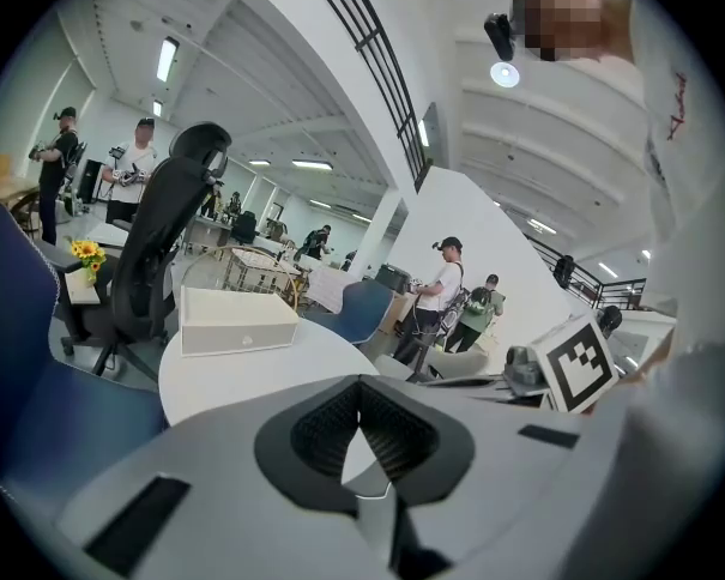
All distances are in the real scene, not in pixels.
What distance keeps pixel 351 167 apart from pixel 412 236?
1931 millimetres

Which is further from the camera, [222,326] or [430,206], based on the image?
[430,206]

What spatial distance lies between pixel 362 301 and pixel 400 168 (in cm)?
251.1

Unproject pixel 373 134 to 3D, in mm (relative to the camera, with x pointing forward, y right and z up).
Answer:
(1773, 139, 1867)

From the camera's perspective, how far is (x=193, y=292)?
0.977 feet

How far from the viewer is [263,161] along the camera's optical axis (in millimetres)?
3777

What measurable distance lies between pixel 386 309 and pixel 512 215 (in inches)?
336.93

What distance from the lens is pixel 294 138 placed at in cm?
275.4

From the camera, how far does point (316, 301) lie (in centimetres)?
196.5

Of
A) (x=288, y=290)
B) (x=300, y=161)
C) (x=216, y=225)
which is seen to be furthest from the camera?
(x=300, y=161)

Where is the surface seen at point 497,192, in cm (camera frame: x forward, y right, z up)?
(584.7, 552.9, 396.0)

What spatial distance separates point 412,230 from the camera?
367.0cm

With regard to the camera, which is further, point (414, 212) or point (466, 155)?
point (466, 155)

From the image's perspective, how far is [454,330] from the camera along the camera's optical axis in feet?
9.337

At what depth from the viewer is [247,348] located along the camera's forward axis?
32.5cm

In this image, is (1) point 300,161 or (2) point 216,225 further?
(1) point 300,161

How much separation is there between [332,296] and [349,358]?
146.0 centimetres

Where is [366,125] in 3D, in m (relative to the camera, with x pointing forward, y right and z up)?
(1.608, 0.050, 1.853)

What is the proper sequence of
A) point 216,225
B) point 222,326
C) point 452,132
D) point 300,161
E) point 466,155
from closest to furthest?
point 222,326 → point 216,225 → point 300,161 → point 452,132 → point 466,155

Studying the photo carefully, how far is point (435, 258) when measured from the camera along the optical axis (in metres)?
3.460

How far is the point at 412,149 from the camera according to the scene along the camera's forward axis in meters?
2.969

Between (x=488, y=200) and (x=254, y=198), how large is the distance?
5903 mm

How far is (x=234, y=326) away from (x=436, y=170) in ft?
15.267
